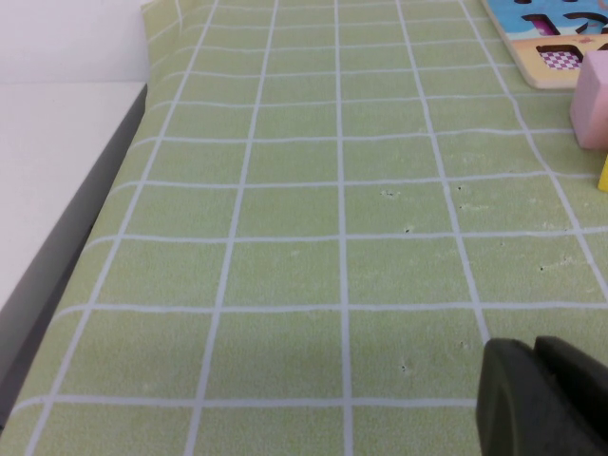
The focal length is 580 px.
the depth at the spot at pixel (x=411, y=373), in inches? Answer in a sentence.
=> Measured from the camera, the spot at pixel (x=411, y=373) is 7.9 in away.
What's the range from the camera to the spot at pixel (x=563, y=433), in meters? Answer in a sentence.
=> From the viewpoint of this photo, the spot at pixel (x=563, y=433) is 0.077 m away.
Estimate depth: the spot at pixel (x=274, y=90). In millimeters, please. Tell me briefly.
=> The depth of the spot at pixel (x=274, y=90) is 369 mm.
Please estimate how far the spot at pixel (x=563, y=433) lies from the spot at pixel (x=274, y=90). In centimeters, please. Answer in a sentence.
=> The distance of the spot at pixel (x=563, y=433) from the spot at pixel (x=274, y=90) is about 31.9 cm.
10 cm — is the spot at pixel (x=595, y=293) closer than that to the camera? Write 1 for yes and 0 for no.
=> 0
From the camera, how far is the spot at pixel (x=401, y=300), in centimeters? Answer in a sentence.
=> In camera coordinates, the spot at pixel (x=401, y=300) has a depth of 22.8 cm.
